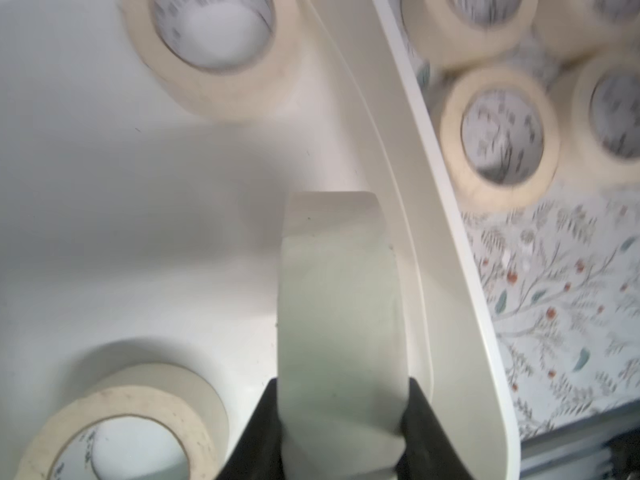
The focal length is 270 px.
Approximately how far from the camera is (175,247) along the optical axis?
8.66 inches

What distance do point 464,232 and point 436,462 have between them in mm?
120

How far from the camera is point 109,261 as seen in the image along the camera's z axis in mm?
216

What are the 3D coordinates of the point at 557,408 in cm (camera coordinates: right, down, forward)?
(23.6, 15.6, 25.0)

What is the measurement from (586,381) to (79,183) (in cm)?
48.5

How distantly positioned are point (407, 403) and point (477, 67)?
0.280 meters

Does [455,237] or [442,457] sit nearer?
[442,457]

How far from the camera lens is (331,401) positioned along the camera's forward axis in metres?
0.070

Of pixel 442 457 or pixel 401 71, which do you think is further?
pixel 401 71

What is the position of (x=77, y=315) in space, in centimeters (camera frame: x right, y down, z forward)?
(-17.8, 5.2, 21.3)

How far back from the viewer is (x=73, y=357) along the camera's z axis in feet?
0.694

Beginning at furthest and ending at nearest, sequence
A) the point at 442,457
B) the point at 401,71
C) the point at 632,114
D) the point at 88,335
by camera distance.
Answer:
the point at 632,114 > the point at 88,335 > the point at 401,71 > the point at 442,457

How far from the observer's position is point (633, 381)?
0.259m

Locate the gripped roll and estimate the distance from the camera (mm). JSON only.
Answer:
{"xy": [339, 291], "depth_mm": 76}

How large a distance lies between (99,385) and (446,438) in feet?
0.741

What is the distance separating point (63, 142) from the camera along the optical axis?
0.215 m

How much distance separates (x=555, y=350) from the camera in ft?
0.824

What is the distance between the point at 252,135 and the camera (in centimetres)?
22.8
